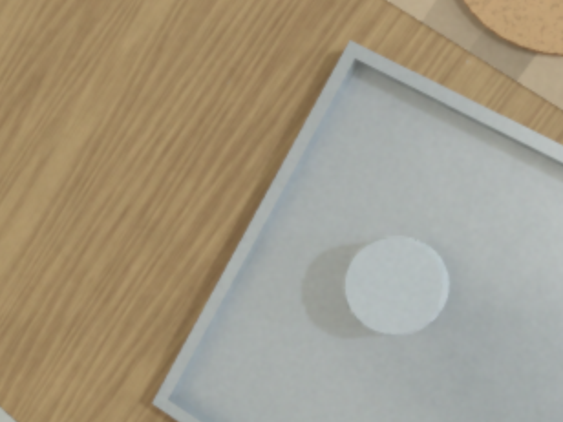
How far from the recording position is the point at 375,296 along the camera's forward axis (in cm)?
32.8

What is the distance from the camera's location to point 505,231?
1.128 ft

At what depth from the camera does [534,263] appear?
340 millimetres

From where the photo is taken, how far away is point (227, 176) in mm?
379

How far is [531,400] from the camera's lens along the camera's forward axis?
13.27 inches
